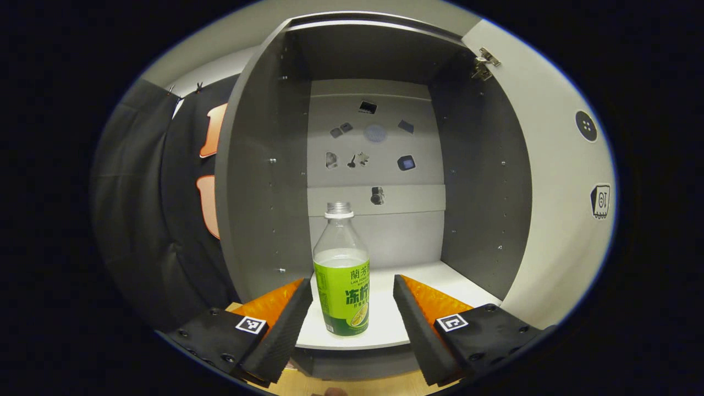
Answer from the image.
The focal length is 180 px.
Seen from the camera, the bottle at (341,269) lies at a depth of 160 millimeters.
In the real scene, the bottle at (341,269) and the cabinet at (264,165) are separated by 162 millimeters, point to point.
The real-world distance between the point at (448,146) and the point at (309,263) is approximately 478 millimeters.
